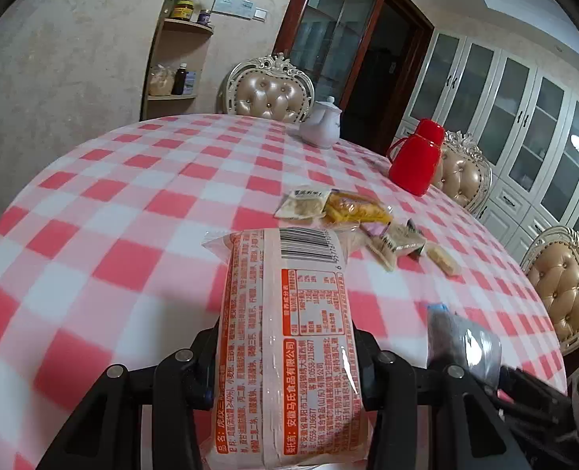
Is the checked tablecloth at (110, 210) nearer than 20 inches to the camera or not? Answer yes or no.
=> Yes
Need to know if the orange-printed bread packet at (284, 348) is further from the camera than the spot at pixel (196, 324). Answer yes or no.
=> No
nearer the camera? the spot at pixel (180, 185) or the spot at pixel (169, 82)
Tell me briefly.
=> That's the spot at pixel (180, 185).
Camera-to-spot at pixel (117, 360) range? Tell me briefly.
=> Maybe 4.5 inches.
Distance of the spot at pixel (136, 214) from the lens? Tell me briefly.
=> Depth: 9.3 inches.
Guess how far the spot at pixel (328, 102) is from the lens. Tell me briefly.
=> Around 25.6 inches.
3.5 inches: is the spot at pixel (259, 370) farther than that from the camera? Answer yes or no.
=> No
